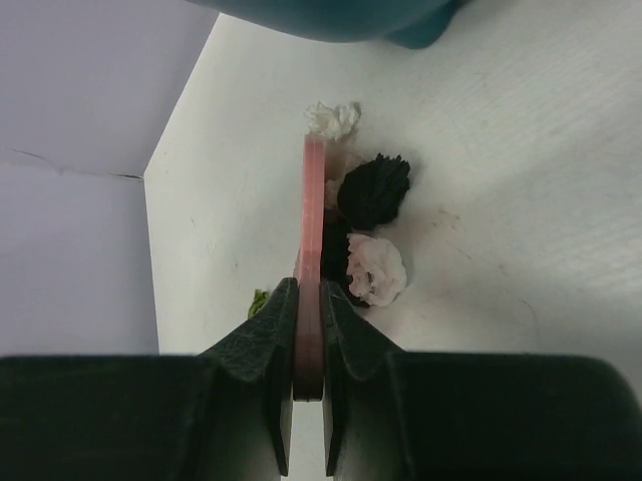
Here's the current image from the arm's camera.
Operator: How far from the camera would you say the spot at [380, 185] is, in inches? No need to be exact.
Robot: 8 in
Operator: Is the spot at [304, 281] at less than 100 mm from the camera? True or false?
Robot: false
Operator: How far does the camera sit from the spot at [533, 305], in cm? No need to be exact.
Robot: 16 cm
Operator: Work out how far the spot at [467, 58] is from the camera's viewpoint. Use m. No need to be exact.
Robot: 0.19 m
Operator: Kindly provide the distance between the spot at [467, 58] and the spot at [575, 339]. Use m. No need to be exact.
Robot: 0.13 m
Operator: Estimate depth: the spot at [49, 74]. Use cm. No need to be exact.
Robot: 49 cm
